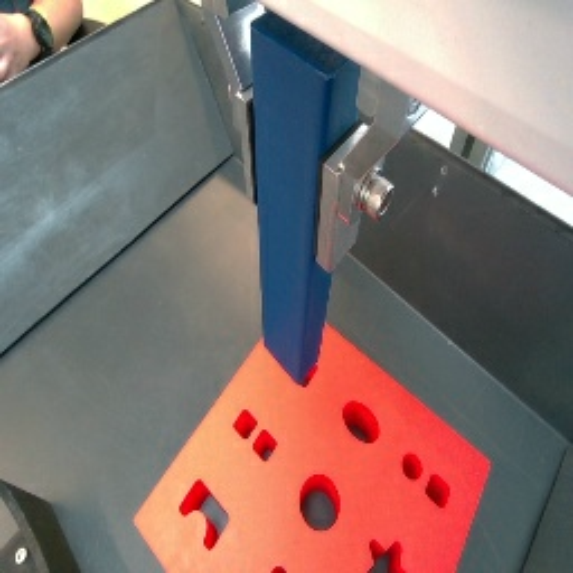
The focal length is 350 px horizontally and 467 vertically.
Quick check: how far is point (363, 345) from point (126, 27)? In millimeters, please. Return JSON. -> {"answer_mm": 476}
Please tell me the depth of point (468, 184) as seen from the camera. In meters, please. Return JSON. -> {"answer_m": 0.337}
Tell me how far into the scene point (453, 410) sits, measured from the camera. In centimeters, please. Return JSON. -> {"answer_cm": 38.0}
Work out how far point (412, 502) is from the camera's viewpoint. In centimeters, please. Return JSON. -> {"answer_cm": 29.7}
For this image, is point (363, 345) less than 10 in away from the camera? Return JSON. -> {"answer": false}
